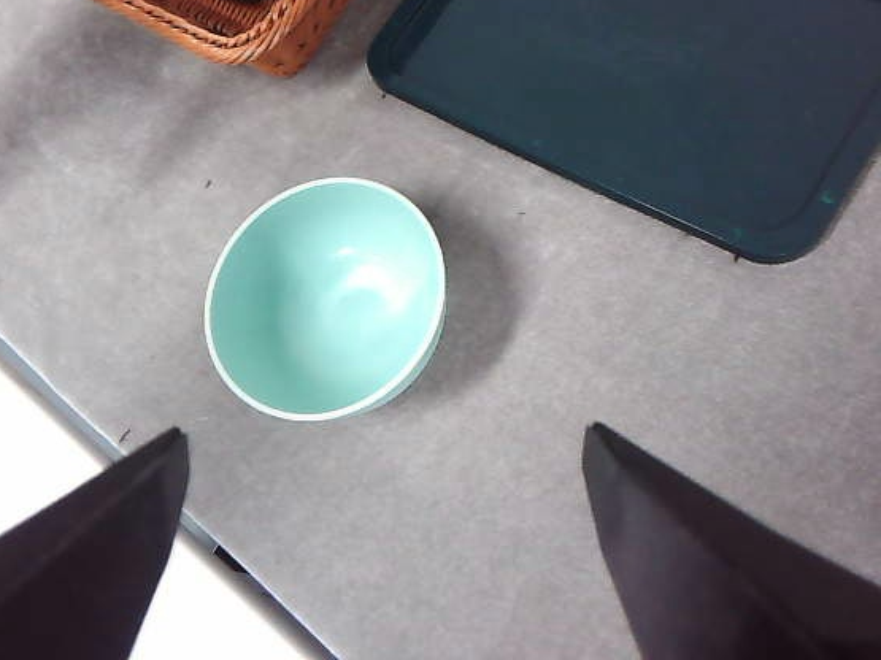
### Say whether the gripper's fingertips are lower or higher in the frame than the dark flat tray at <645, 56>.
lower

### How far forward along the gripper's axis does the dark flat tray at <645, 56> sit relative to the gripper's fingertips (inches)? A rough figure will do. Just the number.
12

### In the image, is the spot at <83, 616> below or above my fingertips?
below

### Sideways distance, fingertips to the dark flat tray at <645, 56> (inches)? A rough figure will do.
right 5

